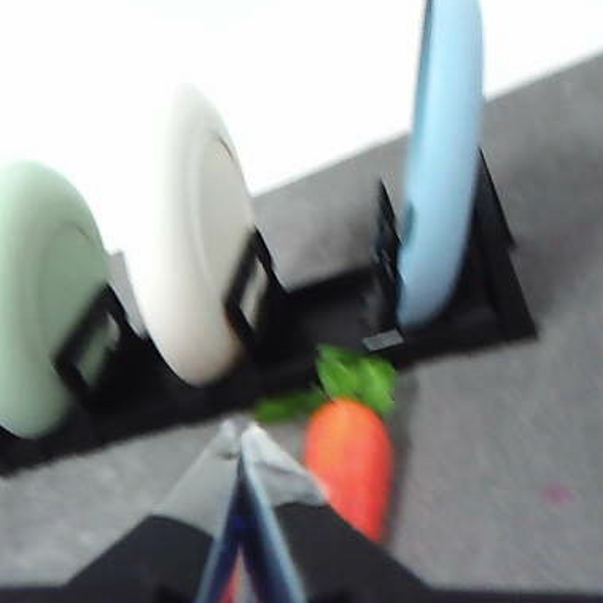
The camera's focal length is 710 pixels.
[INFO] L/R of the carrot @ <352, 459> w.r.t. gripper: right
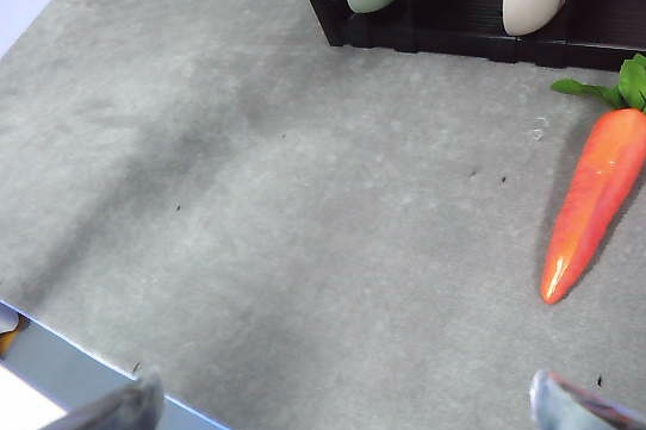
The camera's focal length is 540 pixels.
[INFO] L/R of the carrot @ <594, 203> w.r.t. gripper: right
